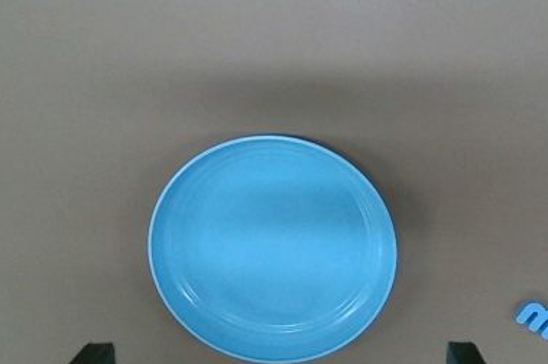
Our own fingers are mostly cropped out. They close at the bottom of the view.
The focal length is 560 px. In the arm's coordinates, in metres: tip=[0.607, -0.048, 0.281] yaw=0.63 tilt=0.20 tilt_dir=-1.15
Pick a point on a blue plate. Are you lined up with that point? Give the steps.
Blue plate: at (274, 246)
Where the gripper would land: (319, 119)
Offset right in the picture ~ -0.039 m
Offset up in the picture ~ -0.105 m
Picture right, in the arm's axes = (cos(yaw), sin(yaw)) = (cos(0.63), sin(0.63)) = (0.808, 0.589)
Picture up, in the arm's axes = (-sin(yaw), cos(yaw)) = (-0.589, 0.808)
Move = offset right * picture right + offset up * picture up = -0.039 * (0.808, 0.589) + (-0.105) * (-0.589, 0.808) = (0.030, -0.108) m
New position = tip + move = (0.607, -0.048) + (0.030, -0.108) = (0.637, -0.156) m
Distance to move = sqrt(0.030**2 + (-0.108)**2) = 0.112 m
Lined up (within 0.02 m)? 0.112 >= 0.02, so no
